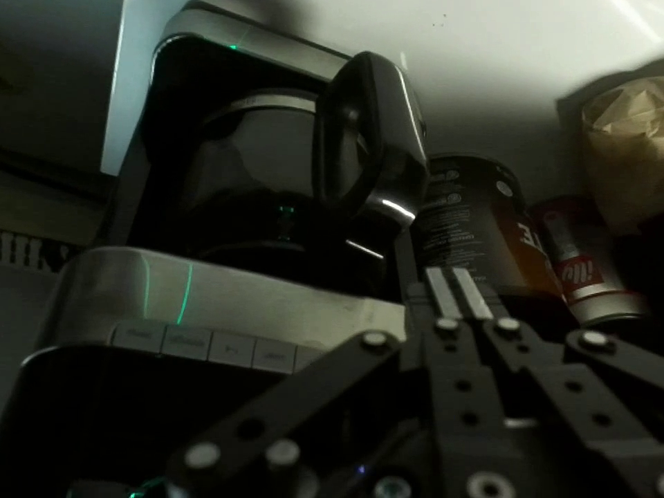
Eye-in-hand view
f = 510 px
Query: From the camera, how far is the spot at (552,25)?
Result: Somewhere near 0.397 m.
Query: From the camera, how far is the spot at (470,332)?
Result: Somewhere near 0.127 m.
Query: From the camera, how far is the spot at (310,188)?
Result: Somewhere near 0.319 m.
Query: From the camera, how far is the spot at (112,106)?
Result: Somewhere near 0.452 m.
Query: From the camera, how far is the spot at (501,440)?
Result: Somewhere near 0.083 m.
Query: From the camera, how far is the spot at (522,113)?
Result: Somewhere near 0.456 m.
Query: Need depth of the spot at (586,231) from the camera.
Result: It's roughly 0.461 m from the lens.
